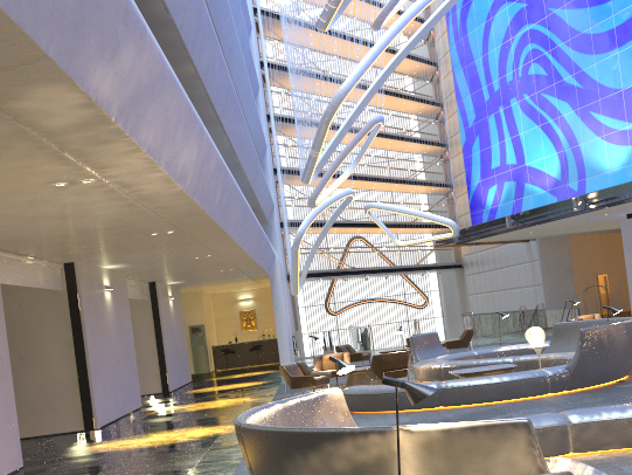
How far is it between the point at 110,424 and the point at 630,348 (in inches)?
434

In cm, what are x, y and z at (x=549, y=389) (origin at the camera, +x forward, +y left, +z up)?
(1603, -366, -237)

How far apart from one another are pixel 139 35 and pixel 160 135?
7.03ft

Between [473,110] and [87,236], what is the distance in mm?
31555

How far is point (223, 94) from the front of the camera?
2099 cm

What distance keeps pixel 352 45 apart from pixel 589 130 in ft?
78.0

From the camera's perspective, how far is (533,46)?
134 ft

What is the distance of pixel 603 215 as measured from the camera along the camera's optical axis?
39.3 m

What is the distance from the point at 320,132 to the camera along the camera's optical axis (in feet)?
99.8

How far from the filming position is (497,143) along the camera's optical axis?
4426 cm

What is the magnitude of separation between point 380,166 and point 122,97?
50732 millimetres

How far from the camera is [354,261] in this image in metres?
55.1

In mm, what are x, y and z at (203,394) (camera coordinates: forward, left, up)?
(28180, 3074, -4307)

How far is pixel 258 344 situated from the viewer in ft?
145

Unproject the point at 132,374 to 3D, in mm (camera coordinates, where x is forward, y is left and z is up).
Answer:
(25533, 4543, -3403)

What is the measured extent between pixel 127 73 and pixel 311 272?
43.1 metres

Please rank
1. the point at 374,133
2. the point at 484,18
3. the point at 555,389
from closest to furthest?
the point at 555,389 < the point at 374,133 < the point at 484,18

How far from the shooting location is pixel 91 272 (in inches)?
882

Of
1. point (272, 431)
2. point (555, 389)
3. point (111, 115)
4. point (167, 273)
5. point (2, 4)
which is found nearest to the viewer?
point (2, 4)

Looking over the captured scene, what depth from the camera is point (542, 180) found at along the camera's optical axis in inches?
1612

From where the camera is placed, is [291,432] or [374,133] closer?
[291,432]

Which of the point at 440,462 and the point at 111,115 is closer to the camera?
the point at 440,462

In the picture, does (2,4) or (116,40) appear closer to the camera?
(2,4)
